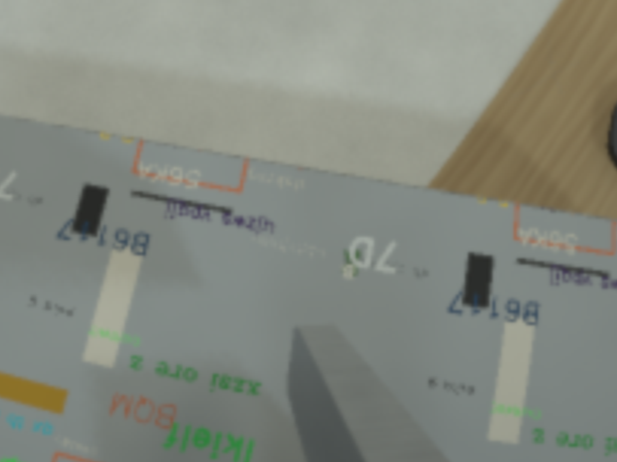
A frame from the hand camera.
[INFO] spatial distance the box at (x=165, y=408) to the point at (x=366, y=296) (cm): 4.2
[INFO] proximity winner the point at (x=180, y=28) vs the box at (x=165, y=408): box at (x=165, y=408)
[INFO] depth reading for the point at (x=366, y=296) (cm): 15.3
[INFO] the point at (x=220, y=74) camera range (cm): 20.0
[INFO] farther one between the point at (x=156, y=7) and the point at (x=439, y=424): point at (x=156, y=7)
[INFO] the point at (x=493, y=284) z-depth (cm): 15.5
